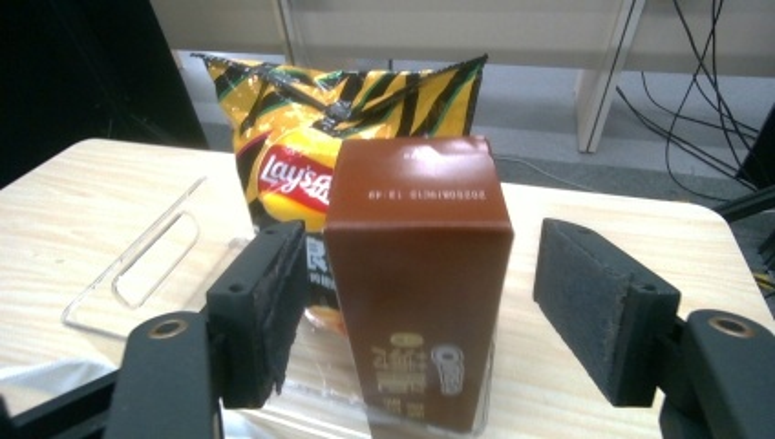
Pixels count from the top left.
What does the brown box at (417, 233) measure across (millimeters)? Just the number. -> 52
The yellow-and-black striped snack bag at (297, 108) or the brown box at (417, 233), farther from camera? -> yellow-and-black striped snack bag
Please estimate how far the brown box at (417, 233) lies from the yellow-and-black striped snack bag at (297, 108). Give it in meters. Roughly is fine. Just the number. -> 0.12
